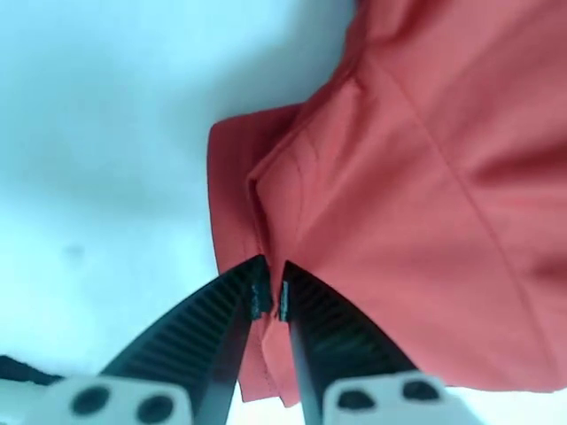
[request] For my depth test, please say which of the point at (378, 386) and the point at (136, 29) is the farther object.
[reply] point at (136, 29)
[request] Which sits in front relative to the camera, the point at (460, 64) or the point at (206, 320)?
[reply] point at (206, 320)
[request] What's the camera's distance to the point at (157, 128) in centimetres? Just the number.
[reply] 12.8
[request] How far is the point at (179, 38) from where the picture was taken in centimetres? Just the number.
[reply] 11.9
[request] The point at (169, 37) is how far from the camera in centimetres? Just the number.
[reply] 11.9
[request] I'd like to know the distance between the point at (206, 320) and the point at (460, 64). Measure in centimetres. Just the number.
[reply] 10.8
